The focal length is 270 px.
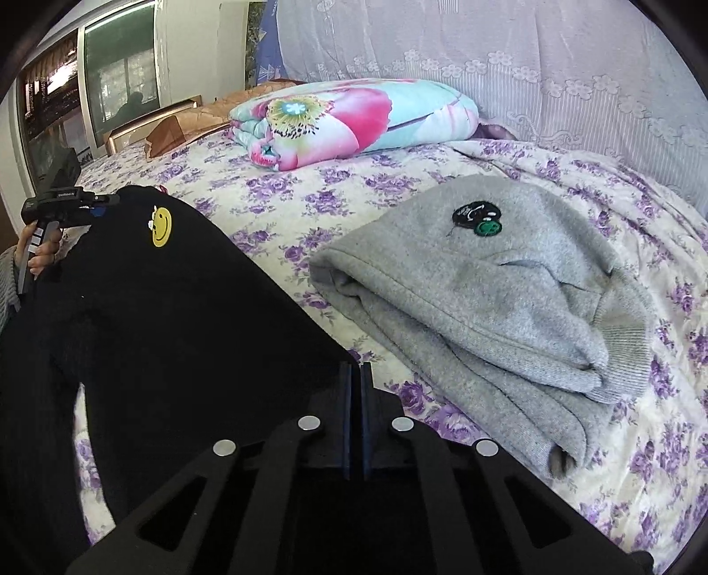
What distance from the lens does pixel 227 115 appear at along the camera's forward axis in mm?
578

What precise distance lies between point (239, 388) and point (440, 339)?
4.71 inches

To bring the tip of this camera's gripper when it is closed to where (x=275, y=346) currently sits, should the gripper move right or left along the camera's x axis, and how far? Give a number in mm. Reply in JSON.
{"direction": "left", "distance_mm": 50}

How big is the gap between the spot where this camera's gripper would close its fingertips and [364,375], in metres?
0.023

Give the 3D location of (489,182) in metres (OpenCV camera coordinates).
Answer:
(0.126, -0.112, 0.217)

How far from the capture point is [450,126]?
40.8 centimetres

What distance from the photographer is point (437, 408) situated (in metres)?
0.142

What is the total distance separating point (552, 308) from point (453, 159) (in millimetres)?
363

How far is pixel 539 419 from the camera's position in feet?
0.371

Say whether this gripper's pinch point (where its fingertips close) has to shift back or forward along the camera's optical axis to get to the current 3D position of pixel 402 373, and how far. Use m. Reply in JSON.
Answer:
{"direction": "forward", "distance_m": 0.029}

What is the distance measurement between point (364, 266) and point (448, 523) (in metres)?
0.151

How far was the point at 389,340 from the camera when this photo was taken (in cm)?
16.9

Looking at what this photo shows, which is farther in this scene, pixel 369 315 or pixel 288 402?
pixel 369 315

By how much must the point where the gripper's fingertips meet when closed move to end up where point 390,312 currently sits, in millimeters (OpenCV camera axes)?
(20, -30, 40)

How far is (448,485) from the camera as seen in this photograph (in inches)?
1.97

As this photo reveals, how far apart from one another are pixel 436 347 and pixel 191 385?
0.486 feet

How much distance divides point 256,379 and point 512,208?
0.217 m

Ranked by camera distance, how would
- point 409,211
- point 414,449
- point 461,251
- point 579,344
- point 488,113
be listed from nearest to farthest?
point 414,449
point 579,344
point 461,251
point 409,211
point 488,113

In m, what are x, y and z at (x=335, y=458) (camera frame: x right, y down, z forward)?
(-0.006, 0.043, 0.065)

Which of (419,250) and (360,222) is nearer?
(419,250)

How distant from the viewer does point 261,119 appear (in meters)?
0.348

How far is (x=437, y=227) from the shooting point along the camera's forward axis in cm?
19.4

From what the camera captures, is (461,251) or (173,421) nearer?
(173,421)

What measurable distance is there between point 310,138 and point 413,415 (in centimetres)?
34.6

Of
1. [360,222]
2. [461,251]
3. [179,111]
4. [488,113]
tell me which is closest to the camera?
[461,251]

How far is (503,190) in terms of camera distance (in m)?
0.197

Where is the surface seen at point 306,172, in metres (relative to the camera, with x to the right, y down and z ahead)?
(-0.067, -0.177, 0.340)
